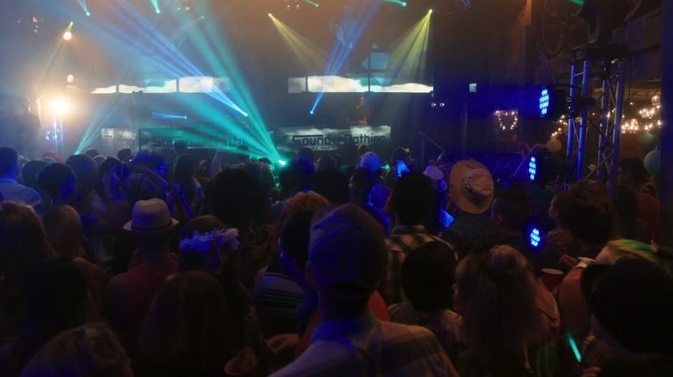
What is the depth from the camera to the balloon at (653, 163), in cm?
517.6
